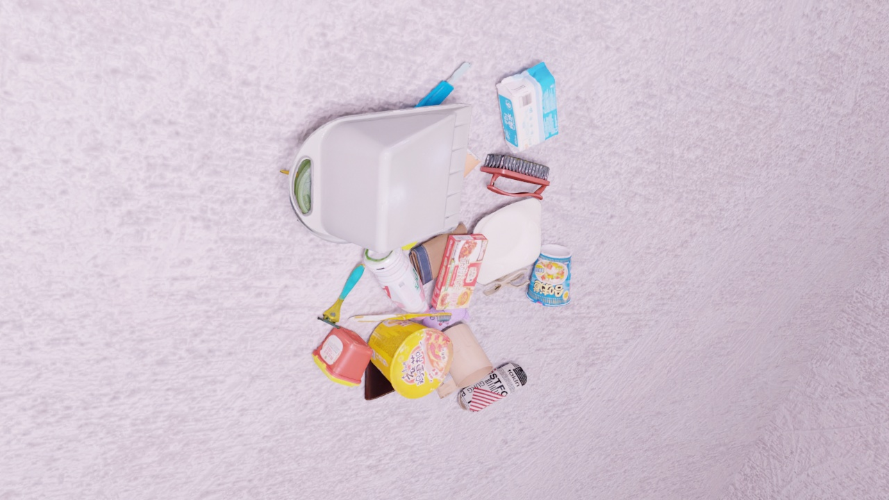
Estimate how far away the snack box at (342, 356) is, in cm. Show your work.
Edges: (316, 347), (359, 384)
Real size across the view ≈ 10.2 cm
Apparent size = √((359 − 316)² + (384 − 347)²) = 57 px
Focal length ≈ 640 px
Distance = focal length × real size / apparent size = 640 × 10.2 / 57 = 114.5 cm
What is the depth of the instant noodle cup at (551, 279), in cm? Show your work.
Edges: (548, 244), (548, 306)
Real size across the view ≈ 13.0 cm
Apparent size = 306 − 244 = 62 px
Distance = focal length × real size / apparent size = 640 × 13.0 / 62 = 134.2 cm
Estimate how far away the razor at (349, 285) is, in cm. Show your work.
Edges: (364, 266), (324, 321)
Real size across the view ≈ 11.9 cm
Apparent size = √((364 − 324)² + (321 − 266)²) = 68 px
Distance = focal length × real size / apparent size = 640 × 11.9 / 68 = 112.0 cm
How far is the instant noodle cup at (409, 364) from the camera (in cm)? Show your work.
Edges: (370, 360), (452, 360)
Real size across the view ≈ 15.3 cm
Apparent size = 452 − 370 = 82 px
Distance = focal length × real size / apparent size = 640 × 15.3 / 82 = 119.4 cm
